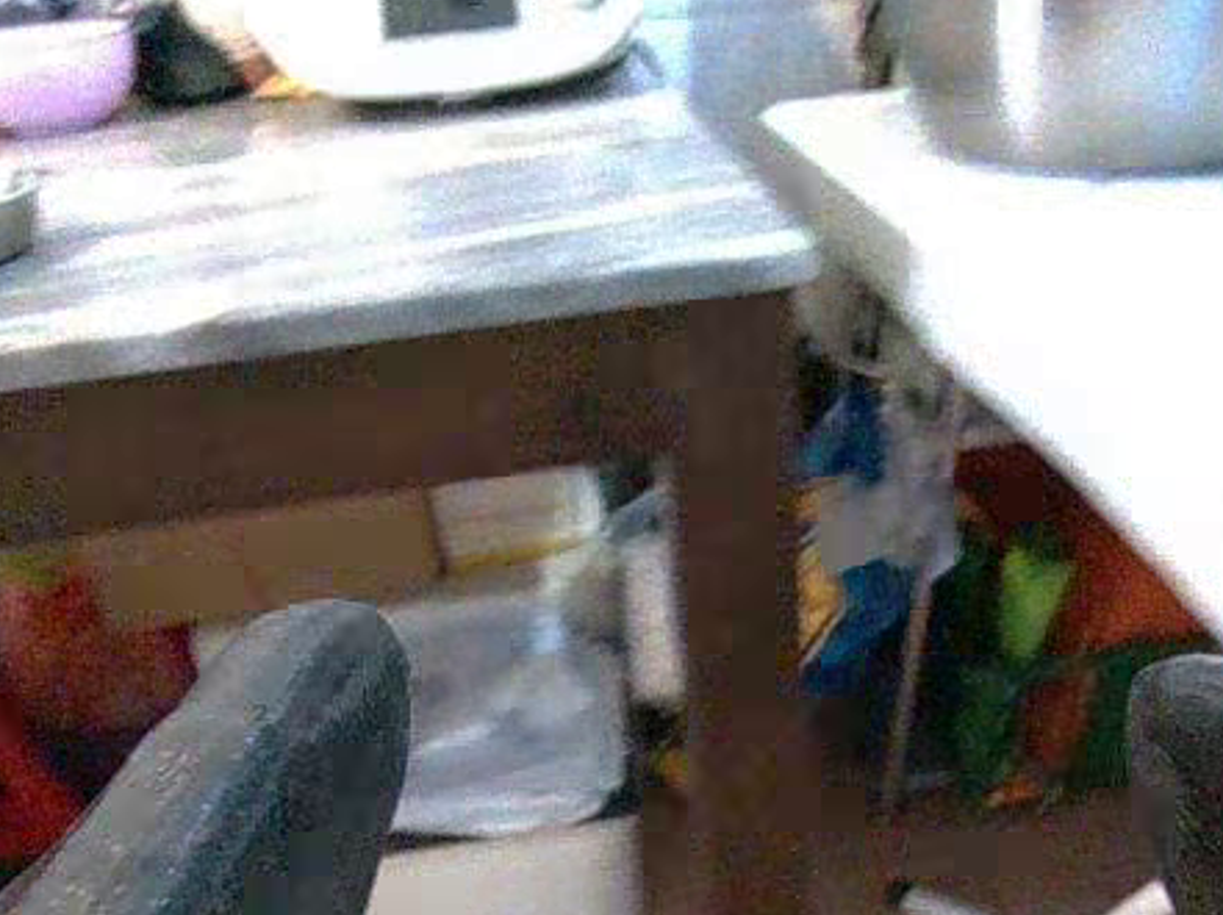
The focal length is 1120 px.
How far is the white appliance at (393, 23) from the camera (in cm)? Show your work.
Real size ≈ 25.6 cm
Endpoints: (248, 23), (636, 23)
Apparent size = 636 - 248 = 388 px
Distance from the camera = focal length · real size / apparent size = 1120 · 25.6 / 388 = 73.9 cm
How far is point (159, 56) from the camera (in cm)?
87.3
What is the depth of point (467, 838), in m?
0.89
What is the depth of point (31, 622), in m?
1.05
